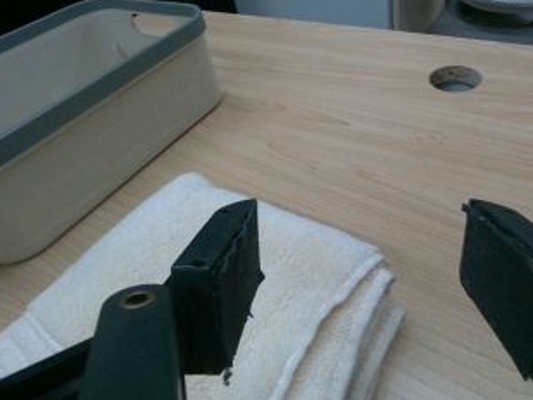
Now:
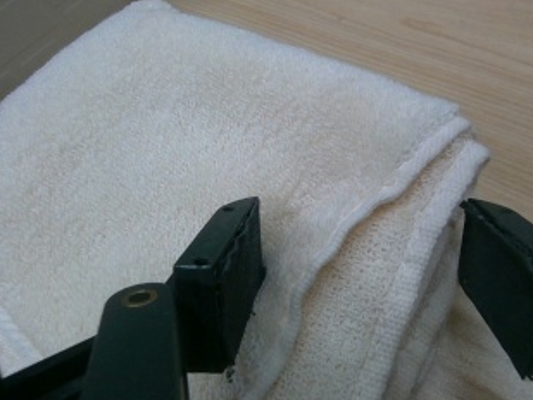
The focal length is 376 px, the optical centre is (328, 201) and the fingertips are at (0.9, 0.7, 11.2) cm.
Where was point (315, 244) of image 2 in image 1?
[301, 332]
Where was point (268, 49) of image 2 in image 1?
[267, 213]
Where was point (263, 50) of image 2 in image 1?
[264, 214]
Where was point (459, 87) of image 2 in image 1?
[392, 221]
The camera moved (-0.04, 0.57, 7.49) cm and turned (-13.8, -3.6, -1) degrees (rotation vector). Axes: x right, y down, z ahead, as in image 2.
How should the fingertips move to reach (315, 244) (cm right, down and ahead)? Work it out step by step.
Same point in image 1: (301, 332)
Lens distortion: small
Without the rotation = (301, 332) rotated by (13.8, 3.6, 1) degrees = (324, 236)
Parallax in x = 324 - 315 = 9 px, too small to triangulate
Estimated depth ~ 9.2 cm
Right of the camera = (x - centre x) * depth / focal length = (315 - 328) * 9.2 / 376 = -0.3 cm
Down from the camera = (y - centre y) * depth / focal length = (244 - 201) * 9.2 / 376 = 1.1 cm
Offset = (right, down, depth) - fingertips = (-0.3, 1.1, 9.2) - (0.9, 0.7, 11.2) = (-1.2, 0.4, -2.0) cm
If I closed now, would that point be between the fingertips? yes
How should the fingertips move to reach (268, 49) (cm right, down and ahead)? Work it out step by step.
Same point in image 1: (267, 213)
Lens distortion: small
Without the rotation = (267, 213) rotated by (13.8, 3.6, 1) degrees = (291, 121)
Parallax in y = 121 - 49 = 72 px
Pixels from centre = 121 - 201 = -80 px
Depth = (focal length * move down - pixels from centre * move ahead) / parallax = (376 * 0.57 - (-80) * 7.49) / 72 = (214.32 - (-599.2)) / 72 = 813.52 / 72 = 11.3 cm
Right of the camera = (x - centre x) * depth / focal length = (268 - 328) * 11.3 / 376 = -1.8 cm
Down from the camera = (y - centre y) * depth / focal length = (49 - 201) * 11.3 / 376 = -4.6 cm
Offset = (right, down, depth) - fingertips = (-1.8, -4.6, 11.3) - (0.9, 0.7, 11.2) = (-2.7, -5.3, 0.1) cm
If I closed now, would that point be between the fingertips? no
